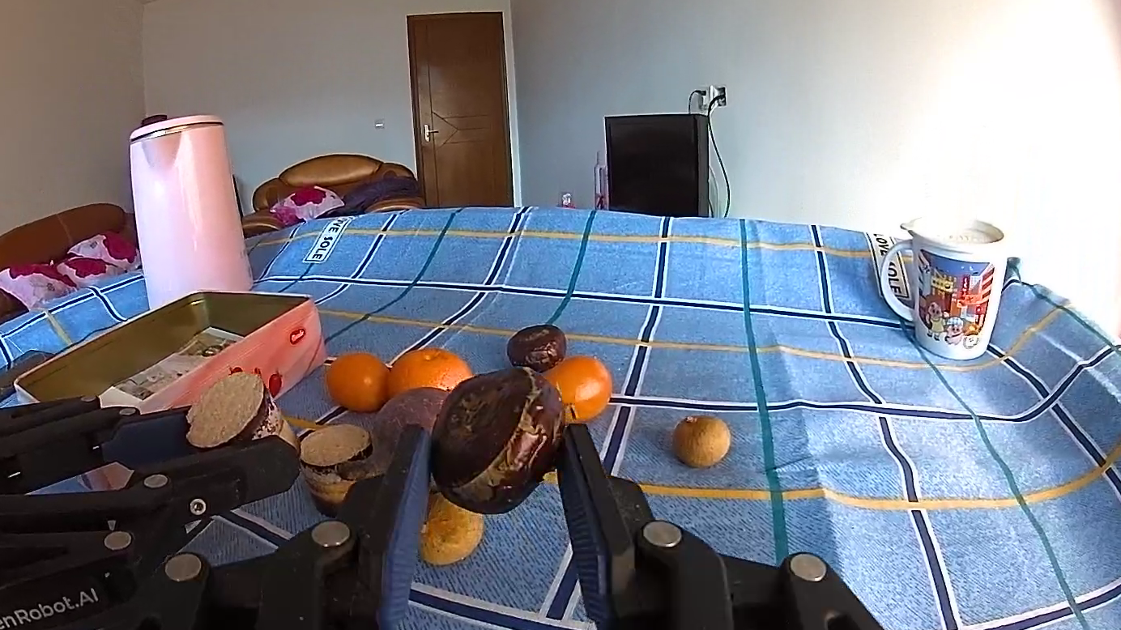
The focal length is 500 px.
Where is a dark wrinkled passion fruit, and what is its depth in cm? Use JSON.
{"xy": [496, 437], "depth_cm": 10.6}
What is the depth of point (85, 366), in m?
0.28
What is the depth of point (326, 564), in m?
0.07
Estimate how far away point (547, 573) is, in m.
0.16
